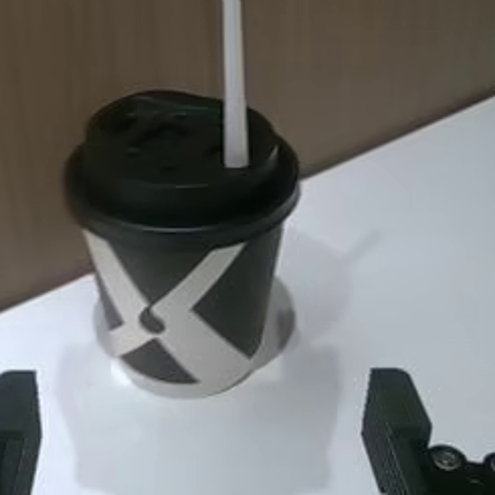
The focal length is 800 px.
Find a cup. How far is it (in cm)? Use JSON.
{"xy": [182, 251], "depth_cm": 26.5}
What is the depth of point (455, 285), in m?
0.392
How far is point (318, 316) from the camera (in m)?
0.373
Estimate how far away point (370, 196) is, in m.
0.457
